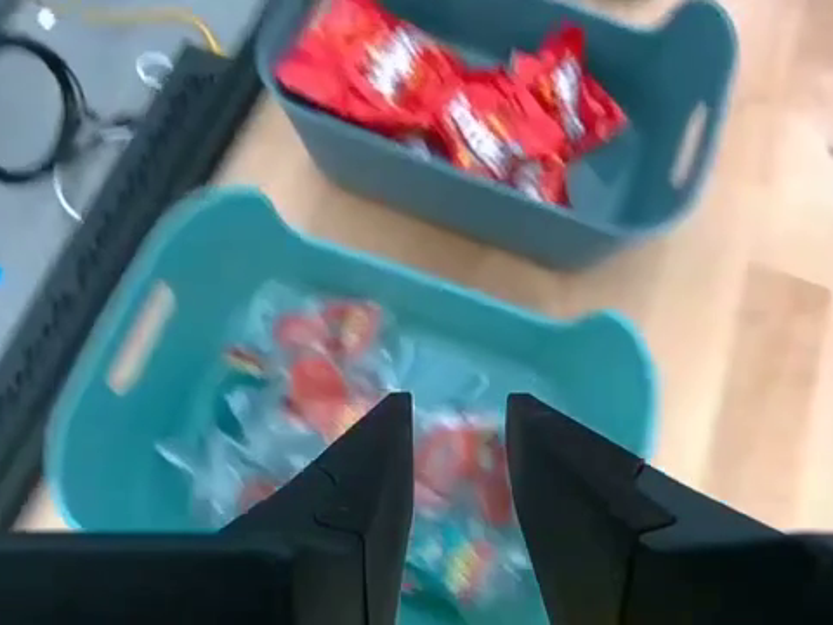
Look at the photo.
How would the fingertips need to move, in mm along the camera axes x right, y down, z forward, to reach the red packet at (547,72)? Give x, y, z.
(59, -152, 193)

